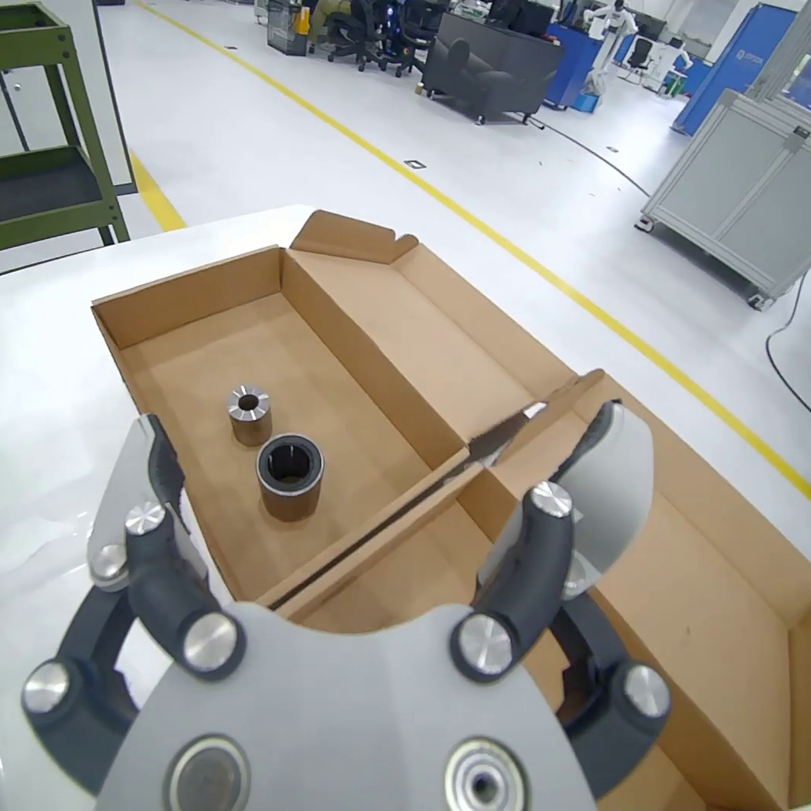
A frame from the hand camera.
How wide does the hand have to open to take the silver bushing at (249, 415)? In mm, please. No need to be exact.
about 34 millimetres

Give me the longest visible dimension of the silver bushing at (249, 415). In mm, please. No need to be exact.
about 58 millimetres

